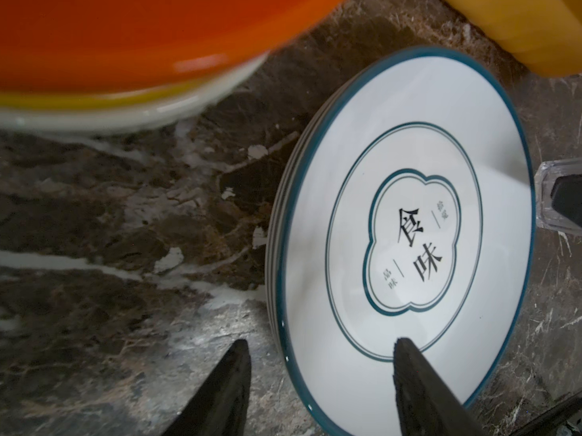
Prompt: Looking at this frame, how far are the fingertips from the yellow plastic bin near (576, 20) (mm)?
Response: 224 millimetres, roughly.

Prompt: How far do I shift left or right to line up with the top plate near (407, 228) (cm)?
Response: 5.3 centimetres right or so.

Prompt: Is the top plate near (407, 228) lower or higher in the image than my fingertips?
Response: The top plate near (407, 228) is higher in the image.

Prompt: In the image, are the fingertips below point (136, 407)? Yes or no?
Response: No.

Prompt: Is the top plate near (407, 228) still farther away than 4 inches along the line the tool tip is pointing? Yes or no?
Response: No

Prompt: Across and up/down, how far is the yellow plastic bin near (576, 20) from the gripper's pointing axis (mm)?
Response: It's 153 millimetres right and 108 millimetres up.

